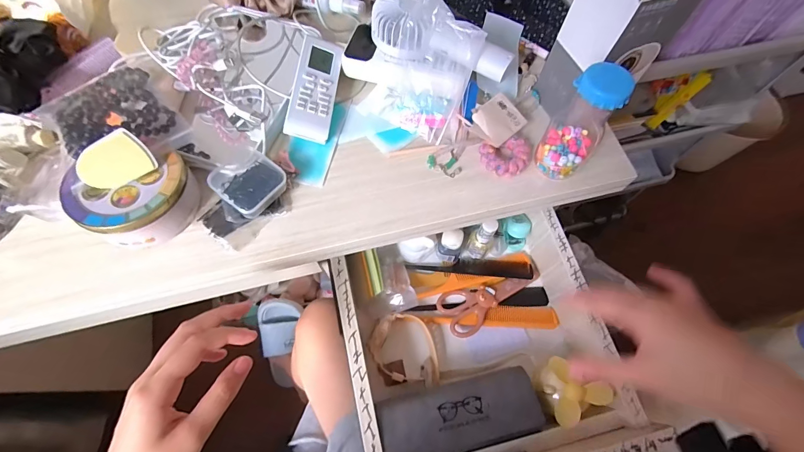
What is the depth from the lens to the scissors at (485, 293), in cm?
45.3
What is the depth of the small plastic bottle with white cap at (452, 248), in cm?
44.7
